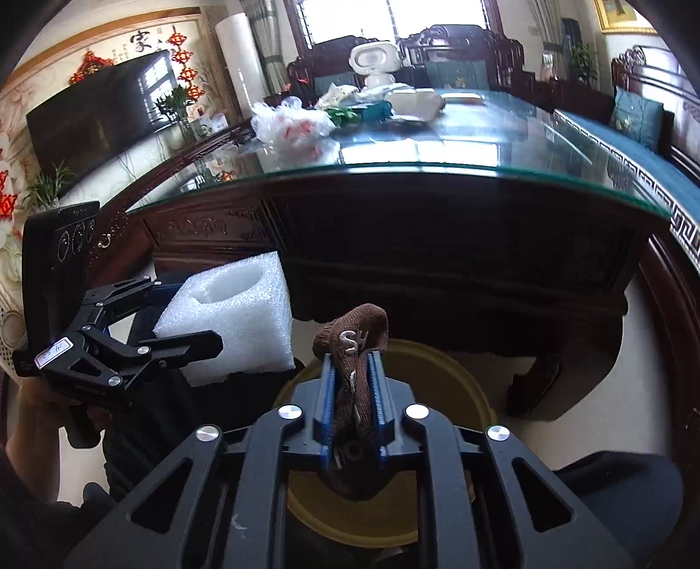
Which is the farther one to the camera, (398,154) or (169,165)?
(169,165)

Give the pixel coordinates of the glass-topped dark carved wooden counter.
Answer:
(437, 174)

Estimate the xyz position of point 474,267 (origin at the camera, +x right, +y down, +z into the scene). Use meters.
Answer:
(0.141, -0.030, 0.278)

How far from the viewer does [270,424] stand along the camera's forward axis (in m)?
0.070

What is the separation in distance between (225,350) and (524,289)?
30.2 centimetres

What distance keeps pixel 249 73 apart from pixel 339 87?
2.159 m

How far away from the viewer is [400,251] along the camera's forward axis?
305 mm

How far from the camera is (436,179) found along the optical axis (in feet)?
0.692

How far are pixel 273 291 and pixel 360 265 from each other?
0.648 ft

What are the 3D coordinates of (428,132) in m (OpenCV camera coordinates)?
(0.101, -0.202, 0.284)

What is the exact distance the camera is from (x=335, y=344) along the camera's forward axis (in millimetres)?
111

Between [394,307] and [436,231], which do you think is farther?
[394,307]

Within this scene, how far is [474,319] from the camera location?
0.312m

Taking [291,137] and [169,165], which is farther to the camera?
[169,165]

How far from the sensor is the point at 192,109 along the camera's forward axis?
1.791m

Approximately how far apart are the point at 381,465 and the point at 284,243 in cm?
34.6

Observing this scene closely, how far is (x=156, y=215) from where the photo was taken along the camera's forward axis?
437mm

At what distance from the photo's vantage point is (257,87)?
2.003m
